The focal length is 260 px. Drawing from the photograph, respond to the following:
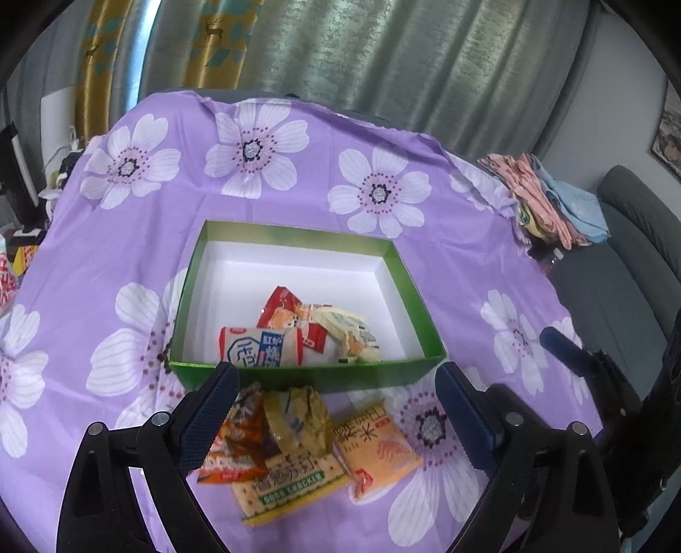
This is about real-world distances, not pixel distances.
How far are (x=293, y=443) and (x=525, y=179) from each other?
33.52 inches

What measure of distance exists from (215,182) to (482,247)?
64.9cm

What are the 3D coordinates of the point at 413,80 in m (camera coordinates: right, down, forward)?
(0.288, -0.804, 0.734)

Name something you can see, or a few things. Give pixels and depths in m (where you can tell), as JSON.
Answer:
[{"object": "grey sofa", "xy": [629, 264]}, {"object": "purple flowered cloth", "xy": [297, 179], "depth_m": 0.520}, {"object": "olive packet", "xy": [297, 420], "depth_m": 0.194}, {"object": "brown-orange packet", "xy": [234, 446], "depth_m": 0.168}, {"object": "orange rice cracker pack", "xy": [375, 446], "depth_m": 0.211}, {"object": "soda cracker pack", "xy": [294, 485], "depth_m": 0.177}]

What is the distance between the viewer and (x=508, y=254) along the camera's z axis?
65.3cm

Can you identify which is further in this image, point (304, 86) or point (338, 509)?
point (304, 86)

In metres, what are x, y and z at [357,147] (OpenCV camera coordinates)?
(0.042, -0.312, 0.512)

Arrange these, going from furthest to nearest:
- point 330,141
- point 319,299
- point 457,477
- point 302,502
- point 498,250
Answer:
point 498,250 → point 330,141 → point 319,299 → point 457,477 → point 302,502

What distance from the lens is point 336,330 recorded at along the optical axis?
11.15 inches

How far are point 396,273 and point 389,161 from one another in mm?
321

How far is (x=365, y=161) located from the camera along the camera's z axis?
530 mm

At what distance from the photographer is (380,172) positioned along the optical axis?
54.5cm

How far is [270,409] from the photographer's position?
0.650 feet

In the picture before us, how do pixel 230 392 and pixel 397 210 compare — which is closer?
pixel 230 392

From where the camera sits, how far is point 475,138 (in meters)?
0.946

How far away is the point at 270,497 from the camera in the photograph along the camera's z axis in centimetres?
16.3

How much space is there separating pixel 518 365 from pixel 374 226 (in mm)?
405

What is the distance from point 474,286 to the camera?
19.61 inches
